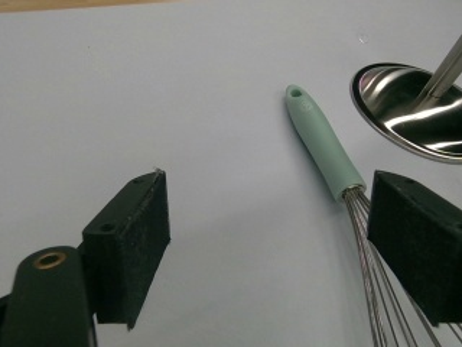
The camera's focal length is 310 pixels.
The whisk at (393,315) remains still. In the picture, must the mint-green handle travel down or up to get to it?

down

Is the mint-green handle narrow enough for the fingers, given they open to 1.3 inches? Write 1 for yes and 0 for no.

1

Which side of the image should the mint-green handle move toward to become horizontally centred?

left

